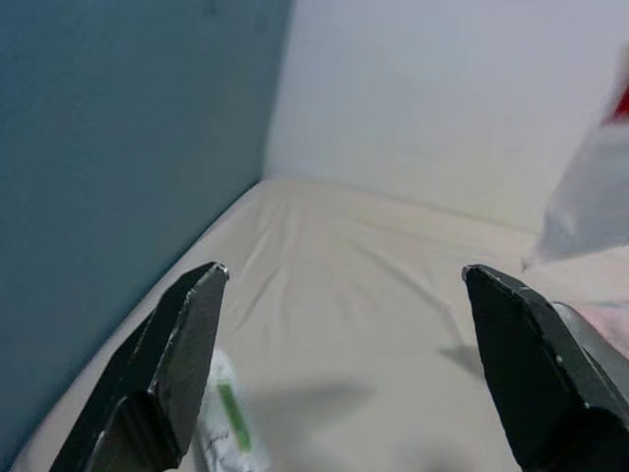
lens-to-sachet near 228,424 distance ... 35.6 cm
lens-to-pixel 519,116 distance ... 81.8 cm
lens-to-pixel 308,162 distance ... 90.0 cm
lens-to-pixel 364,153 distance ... 87.4 cm
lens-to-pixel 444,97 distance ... 82.1 cm
